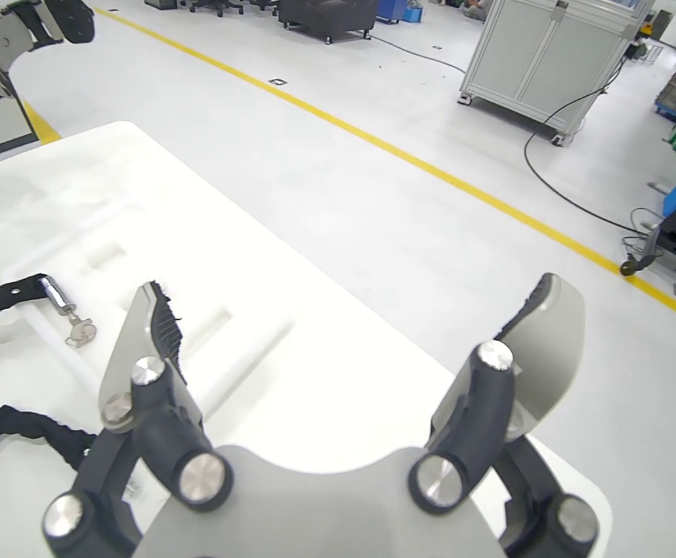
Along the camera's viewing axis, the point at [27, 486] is 27 centimeters out.
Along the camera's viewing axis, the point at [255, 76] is 236 centimeters out.
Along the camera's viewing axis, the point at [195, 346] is 34 centimeters out.
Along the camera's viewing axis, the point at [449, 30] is 445 centimeters out.
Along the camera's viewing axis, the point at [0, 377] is 31 centimeters out.
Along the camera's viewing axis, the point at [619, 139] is 280 centimeters out.
